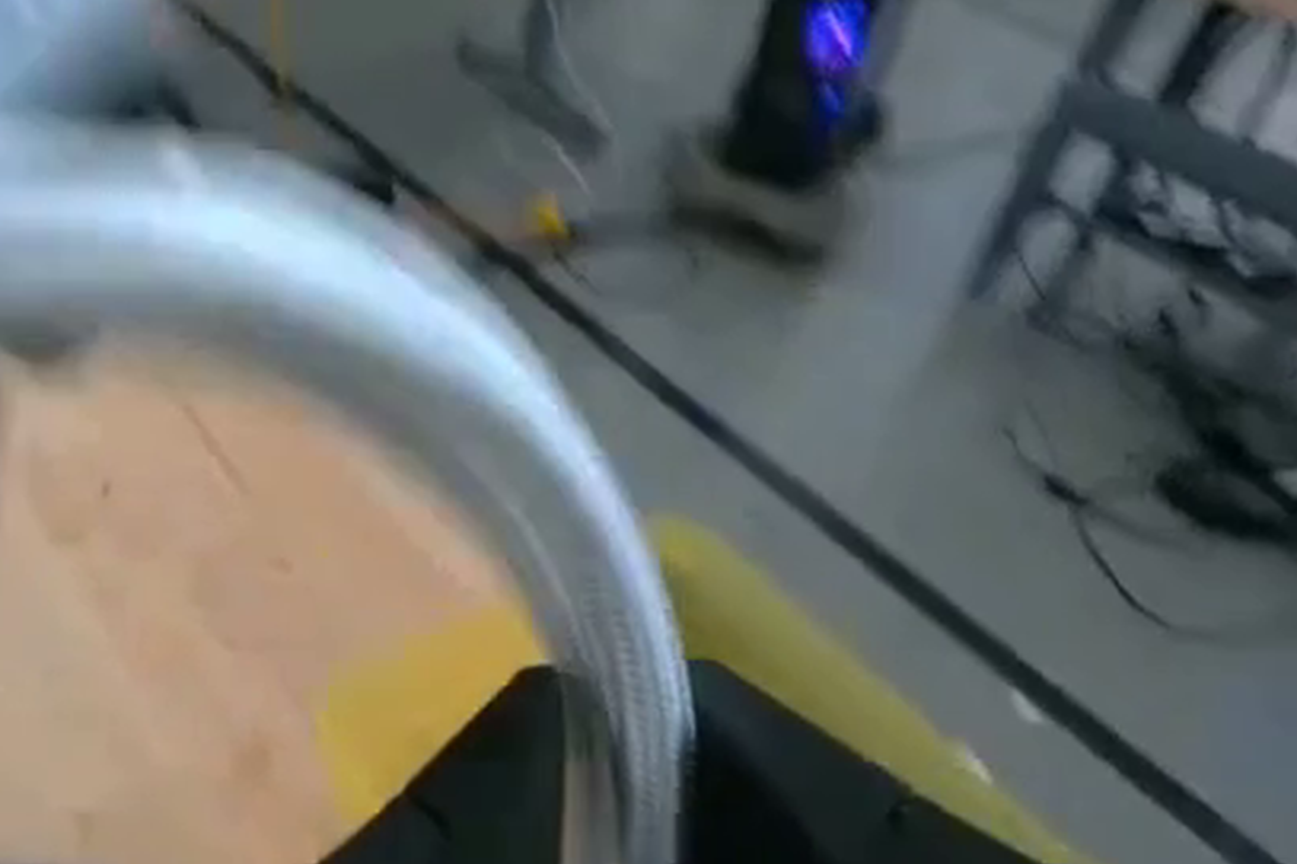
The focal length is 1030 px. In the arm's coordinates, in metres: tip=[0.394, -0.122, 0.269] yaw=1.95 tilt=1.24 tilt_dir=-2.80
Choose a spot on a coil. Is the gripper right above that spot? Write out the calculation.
Coil: pixel (610, 712)
Going straight down, the gripper lands at: (611, 700)
Gap right in the image ~ -0.002 m
Gap up in the image ~ -0.011 m
Image right, in the arm's axes = (cos(yaw), sin(yaw)) = (cos(1.95), sin(1.95)) = (-0.370, 0.929)
Image up, in the arm's axes = (-sin(yaw), cos(yaw)) = (-0.929, -0.370)
Move = gap right * image right + gap up * image up = -0.002 * (-0.370, 0.929) + (-0.011) * (-0.929, -0.370) = (0.011, 0.002) m
Target = tip + move = (0.394, -0.122) + (0.011, 0.002) = (0.405, -0.120) m
Distance to move = sqrt(0.011**2 + 0.002**2) = 0.011 m
Lined up (within 0.02 m)? 0.011 < 0.02, so yes
